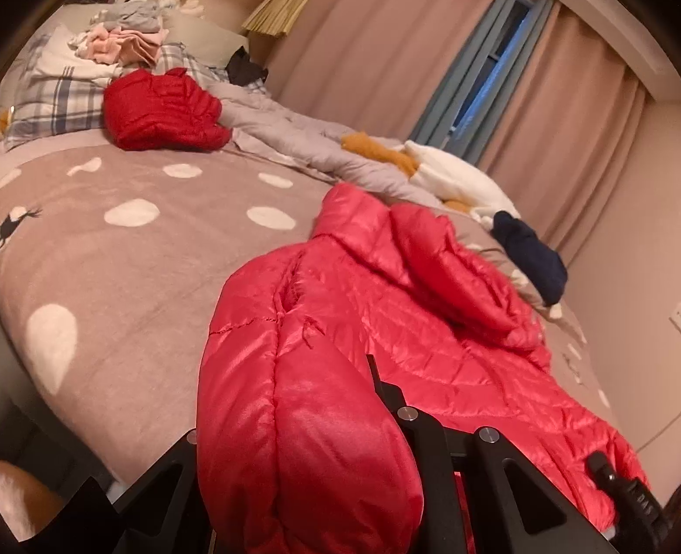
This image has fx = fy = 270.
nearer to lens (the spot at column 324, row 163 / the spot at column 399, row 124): spot at column 324, row 163
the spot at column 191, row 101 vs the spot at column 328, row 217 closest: spot at column 328, row 217
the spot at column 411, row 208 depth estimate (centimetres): 33.3
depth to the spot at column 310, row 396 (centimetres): 6.4
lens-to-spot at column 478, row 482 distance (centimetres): 5.2
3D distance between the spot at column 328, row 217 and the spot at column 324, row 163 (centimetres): 43.8
